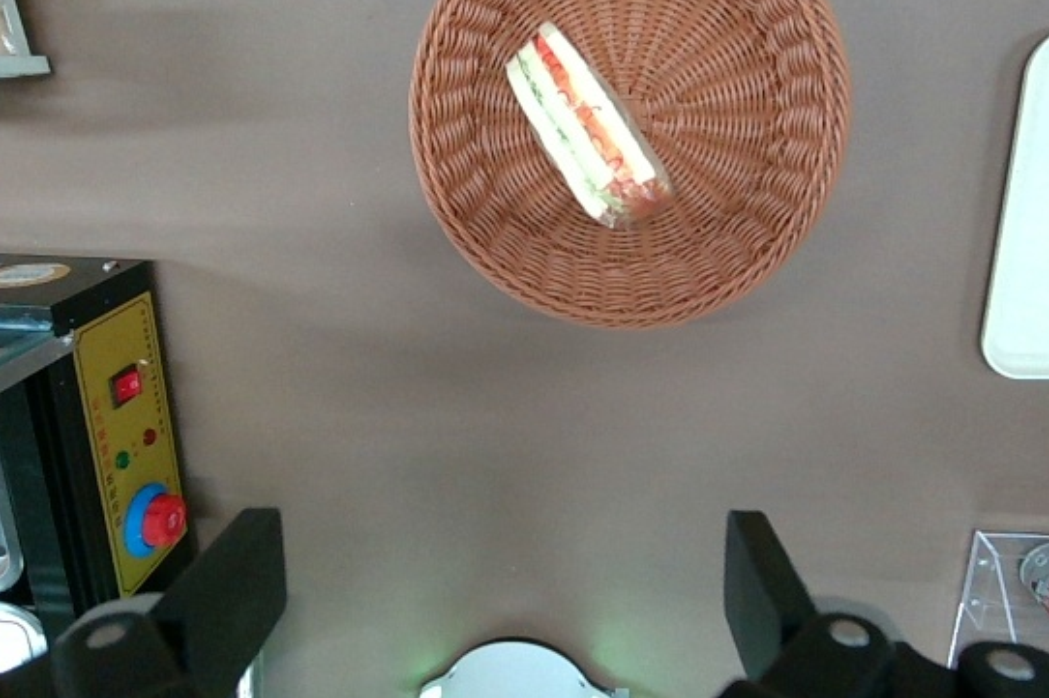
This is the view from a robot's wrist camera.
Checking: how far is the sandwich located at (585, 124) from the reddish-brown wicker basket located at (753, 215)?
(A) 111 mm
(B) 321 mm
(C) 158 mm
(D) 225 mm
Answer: C
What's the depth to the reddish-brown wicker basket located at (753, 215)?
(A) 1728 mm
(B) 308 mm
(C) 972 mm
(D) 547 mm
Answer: D
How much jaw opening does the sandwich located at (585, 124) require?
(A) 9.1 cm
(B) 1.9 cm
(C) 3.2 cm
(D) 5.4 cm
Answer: D
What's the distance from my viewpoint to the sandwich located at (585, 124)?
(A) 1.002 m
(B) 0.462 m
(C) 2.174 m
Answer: B
